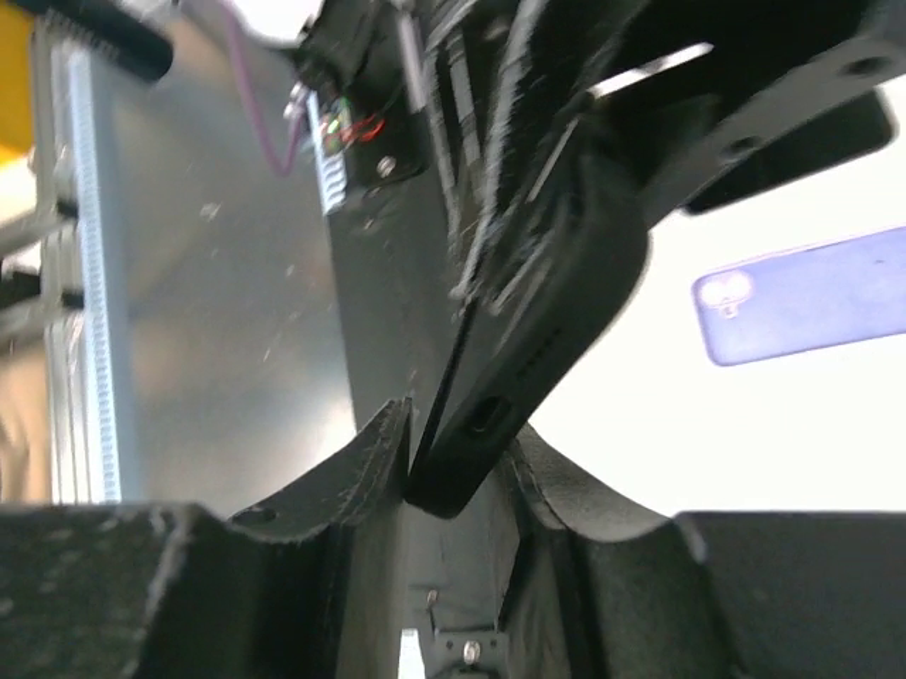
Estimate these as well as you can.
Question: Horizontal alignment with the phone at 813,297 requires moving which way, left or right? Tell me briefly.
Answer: Confirmed: right.

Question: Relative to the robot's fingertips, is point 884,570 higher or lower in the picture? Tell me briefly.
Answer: In the picture, point 884,570 appears lower than the robot's fingertips.

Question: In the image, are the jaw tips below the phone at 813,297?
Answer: Yes.

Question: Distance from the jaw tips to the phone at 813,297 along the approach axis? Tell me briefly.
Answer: The phone at 813,297: 18.6 centimeters.

